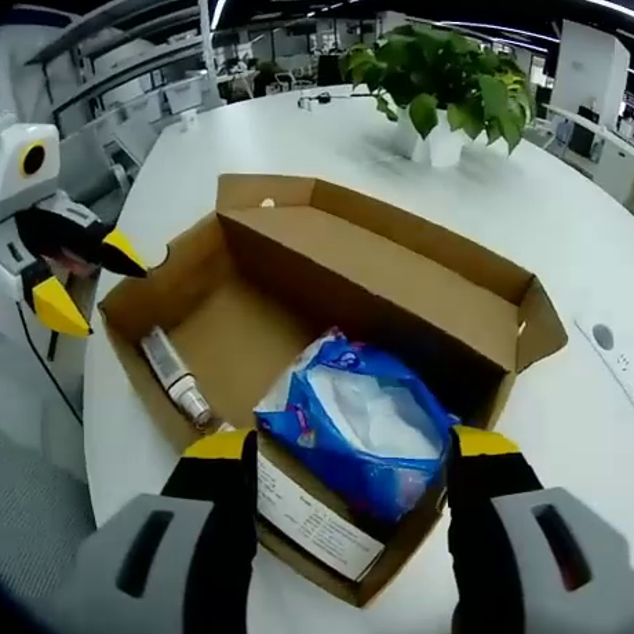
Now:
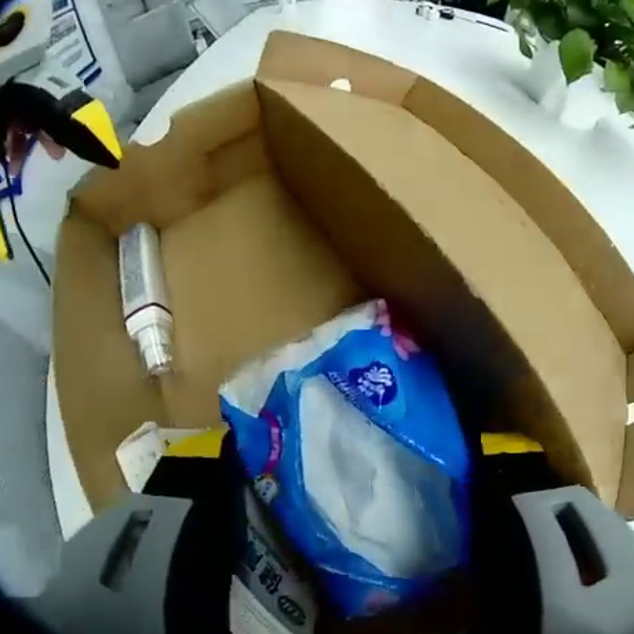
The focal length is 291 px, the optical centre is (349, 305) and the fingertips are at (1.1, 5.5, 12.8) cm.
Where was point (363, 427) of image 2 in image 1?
[351, 381]
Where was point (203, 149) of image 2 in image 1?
[192, 264]
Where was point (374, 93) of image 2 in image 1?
[291, 202]
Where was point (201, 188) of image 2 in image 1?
[194, 291]
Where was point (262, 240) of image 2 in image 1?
[247, 318]
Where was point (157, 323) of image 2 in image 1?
[194, 385]
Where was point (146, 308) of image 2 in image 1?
[182, 378]
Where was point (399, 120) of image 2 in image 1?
[309, 215]
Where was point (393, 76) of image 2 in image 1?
[301, 186]
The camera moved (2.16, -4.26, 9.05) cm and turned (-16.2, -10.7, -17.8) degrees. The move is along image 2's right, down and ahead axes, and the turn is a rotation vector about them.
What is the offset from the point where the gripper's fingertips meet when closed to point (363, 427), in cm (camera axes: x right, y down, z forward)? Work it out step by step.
Match in image 1: (351, 381)
Lens distortion: small
With the camera's turn undone = (351, 381) rotated by (16.2, 10.7, 17.8) degrees = (394, 304)
Shift in y = 304 - 427 = -123 px
Pixels from centre = 304 - 305 = -1 px
Depth = (focal length · move down - pixels from centre · move ahead) / shift = (291 · (-4.26) - (-1) · 9.05) / (-123) = (-1239.66 - (-9.05)) / (-123) = -1230.61 / (-123) = 10.0 cm
Right of the camera ≈ 0.5 cm
Down from the camera ≈ 4.5 cm
From the fingertips = (right, down, depth) - fingertips = (0.5, 4.5, 10.0) - (1.1, 5.5, 12.8) = (-0.6, -1.0, -2.8) cm
Would the fingertips close on that exact spot? maybe
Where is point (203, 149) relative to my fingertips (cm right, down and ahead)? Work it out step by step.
Match in image 1: (192, 264)
Lens distortion: too large to triangulate
Depth by eye ≈ 16.0 cm
Right of the camera ≈ -10.0 cm
Down from the camera ≈ -10.7 cm
From the fingertips = (right, down, depth) - fingertips = (-10.0, -10.7, 16.0) - (1.1, 5.5, 12.8) = (-11.1, -16.2, 3.2) cm
Would the fingertips close on that exact spot? no
